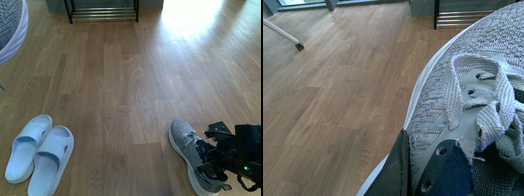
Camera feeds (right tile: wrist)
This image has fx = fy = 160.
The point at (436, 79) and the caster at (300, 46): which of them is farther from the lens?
caster at (300, 46)
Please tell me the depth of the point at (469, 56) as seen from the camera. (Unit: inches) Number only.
3.8
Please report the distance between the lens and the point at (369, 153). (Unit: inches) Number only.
23.5
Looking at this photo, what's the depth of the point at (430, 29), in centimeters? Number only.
110.6
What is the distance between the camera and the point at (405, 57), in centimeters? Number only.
93.5
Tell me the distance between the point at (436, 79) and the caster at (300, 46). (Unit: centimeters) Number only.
136.8
